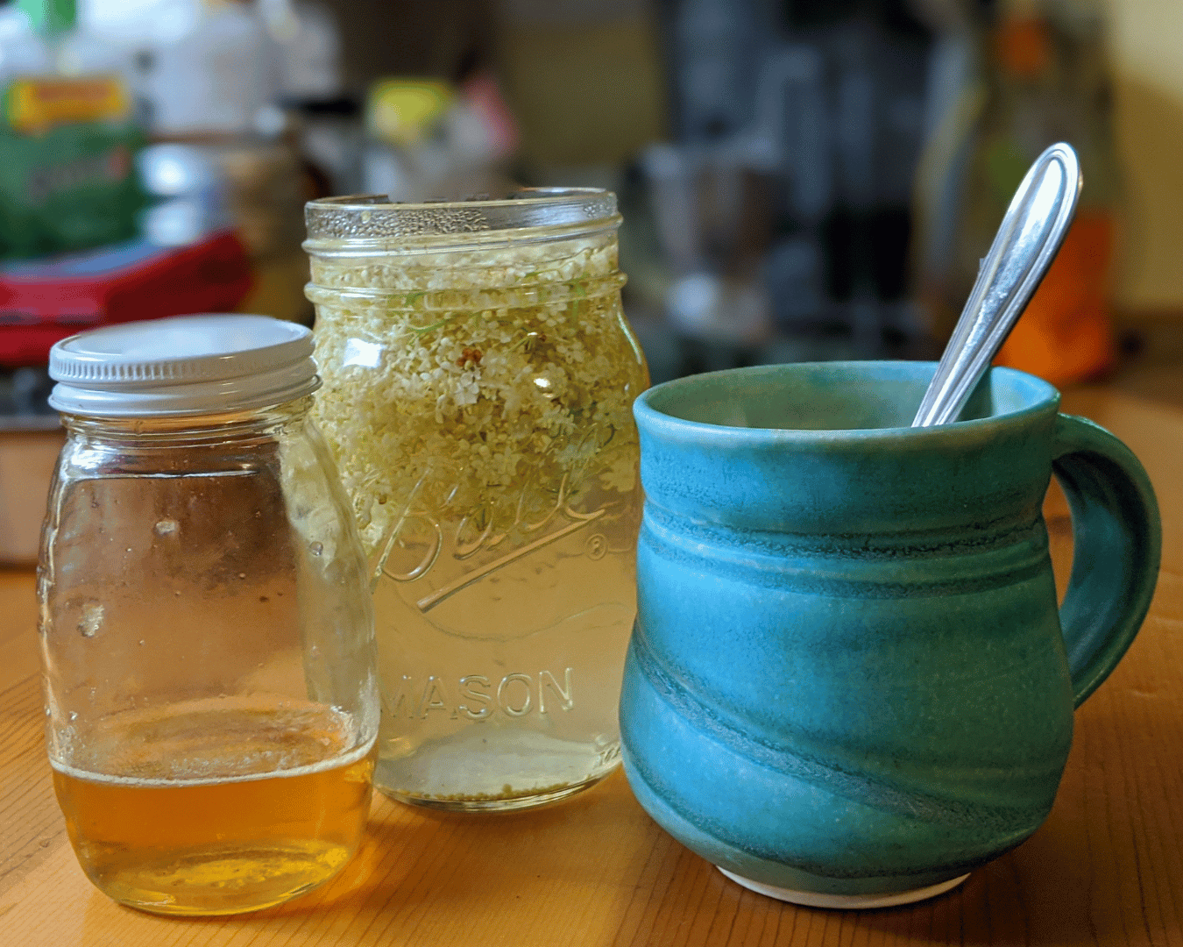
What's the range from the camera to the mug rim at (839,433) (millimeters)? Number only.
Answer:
460
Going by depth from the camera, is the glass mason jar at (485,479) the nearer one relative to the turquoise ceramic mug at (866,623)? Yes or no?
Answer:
no
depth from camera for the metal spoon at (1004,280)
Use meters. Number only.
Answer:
0.521
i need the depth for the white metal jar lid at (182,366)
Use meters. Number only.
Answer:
0.480
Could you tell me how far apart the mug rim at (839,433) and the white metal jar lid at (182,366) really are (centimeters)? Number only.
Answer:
16.2
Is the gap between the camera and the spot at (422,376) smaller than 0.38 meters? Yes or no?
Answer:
no
